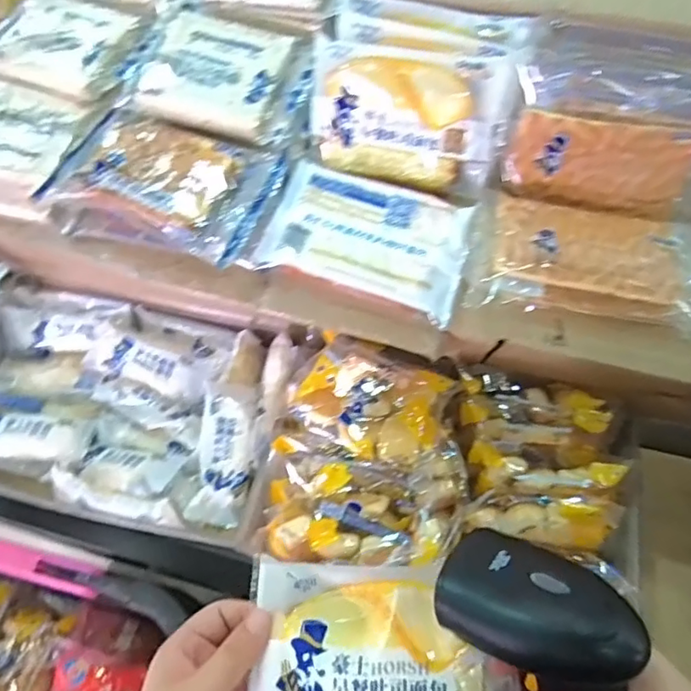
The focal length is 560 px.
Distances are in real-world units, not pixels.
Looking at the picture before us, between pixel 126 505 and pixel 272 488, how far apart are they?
0.12 meters

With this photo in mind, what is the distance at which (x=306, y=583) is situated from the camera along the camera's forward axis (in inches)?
12.93

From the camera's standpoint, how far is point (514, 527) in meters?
0.44

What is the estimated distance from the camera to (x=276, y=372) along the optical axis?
1.623 ft

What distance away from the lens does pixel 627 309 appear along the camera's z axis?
381 millimetres

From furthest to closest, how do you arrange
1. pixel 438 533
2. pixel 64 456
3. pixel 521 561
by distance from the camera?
pixel 64 456 → pixel 438 533 → pixel 521 561

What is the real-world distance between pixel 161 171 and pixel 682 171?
39.7 cm

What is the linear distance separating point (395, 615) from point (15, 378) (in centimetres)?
43.0

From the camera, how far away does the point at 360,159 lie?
44.1cm

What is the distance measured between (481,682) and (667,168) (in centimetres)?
38.6

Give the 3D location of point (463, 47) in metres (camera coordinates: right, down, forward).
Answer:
(0.087, -0.218, 0.408)

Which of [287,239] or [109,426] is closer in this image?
[287,239]

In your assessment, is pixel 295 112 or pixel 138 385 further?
pixel 138 385

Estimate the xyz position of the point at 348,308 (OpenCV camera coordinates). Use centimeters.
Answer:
(0.2, -2.7, 40.6)

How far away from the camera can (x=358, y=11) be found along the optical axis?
42.4 centimetres

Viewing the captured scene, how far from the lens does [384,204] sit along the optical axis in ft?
1.37

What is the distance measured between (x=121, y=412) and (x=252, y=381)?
123mm

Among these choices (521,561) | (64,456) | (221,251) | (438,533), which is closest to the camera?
(521,561)

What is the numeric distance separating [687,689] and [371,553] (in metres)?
0.22

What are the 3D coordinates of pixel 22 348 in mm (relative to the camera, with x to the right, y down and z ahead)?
(-317, 3, 548)

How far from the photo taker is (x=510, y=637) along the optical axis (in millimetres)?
258

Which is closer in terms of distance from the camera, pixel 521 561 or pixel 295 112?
pixel 521 561

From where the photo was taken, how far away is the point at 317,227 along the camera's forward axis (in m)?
0.41
